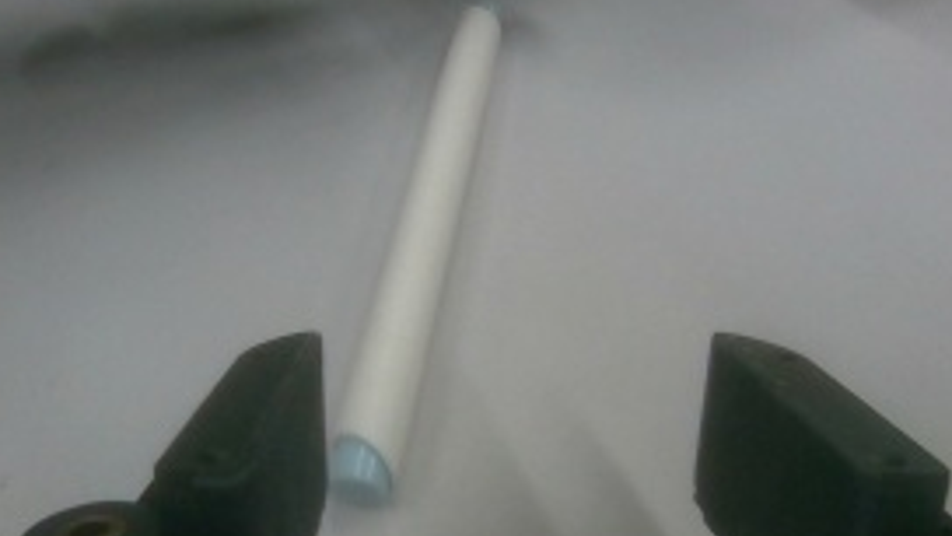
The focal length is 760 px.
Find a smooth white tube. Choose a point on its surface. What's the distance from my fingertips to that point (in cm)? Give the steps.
Where the fingertips would meet: pixel (507, 380), depth ≈ 11.2 cm
Smooth white tube: pixel (421, 250), depth ≈ 15.4 cm
Forward = object depth - fingertip depth = 15.4 - 11.2 = 4.2 cm
Right of the fingertips ≈ -1.4 cm
Down from the fingertips ≈ -2.4 cm
Total distance = √(forward² + right² + down²) = √(4.2² + (-1.4)² + (-2.4)²) = 5.0 cm
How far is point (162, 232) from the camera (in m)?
0.179
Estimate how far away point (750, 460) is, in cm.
8.6
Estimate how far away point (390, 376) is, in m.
0.140
